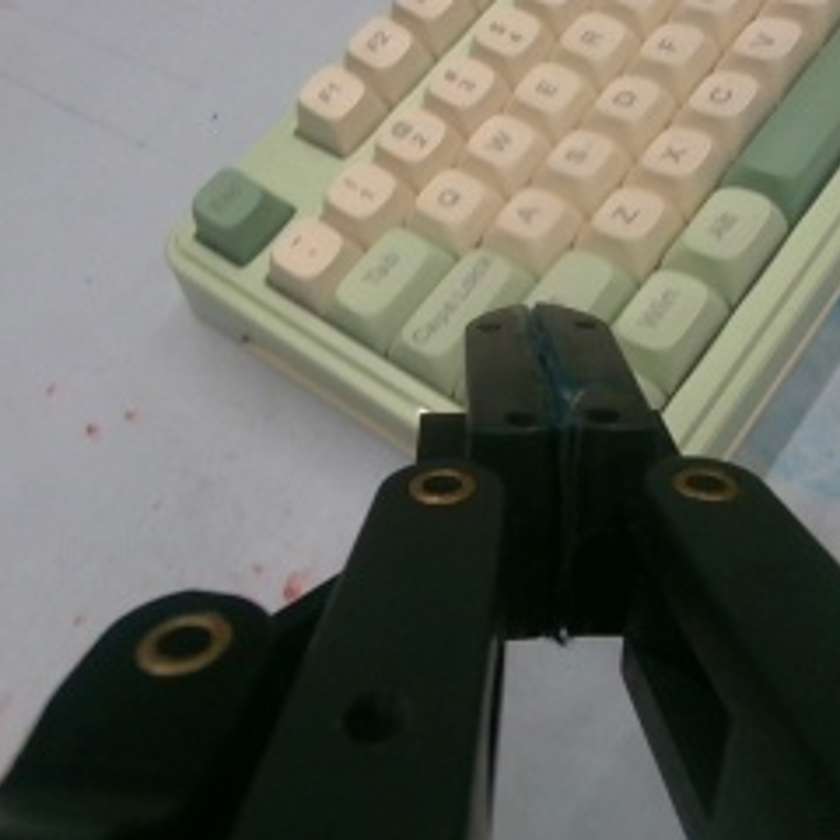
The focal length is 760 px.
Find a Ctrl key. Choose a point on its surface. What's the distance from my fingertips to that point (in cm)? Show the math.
Where the fingertips would meet: at (524, 388), depth ≈ 10.8 cm
Ctrl key: at (239, 215), depth ≈ 17.7 cm
Ahead = object depth - fingertip depth = 17.7 - 10.8 = 6.9 cm
Right of the fingertips ≈ -6.3 cm
Down from the fingertips ≈ -4.4 cm
Straight-line distance = sqrt(ahead^2 + right^2 + down^2) = sqrt(6.9^2 + (-6.3)^2 + (-4.4)^2) = 10.3 cm
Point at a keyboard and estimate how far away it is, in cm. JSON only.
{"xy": [642, 162], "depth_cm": 16.4}
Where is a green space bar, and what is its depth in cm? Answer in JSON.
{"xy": [796, 148], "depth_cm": 15.8}
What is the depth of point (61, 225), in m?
0.253
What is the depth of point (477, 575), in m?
0.066
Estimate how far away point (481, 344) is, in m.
0.107
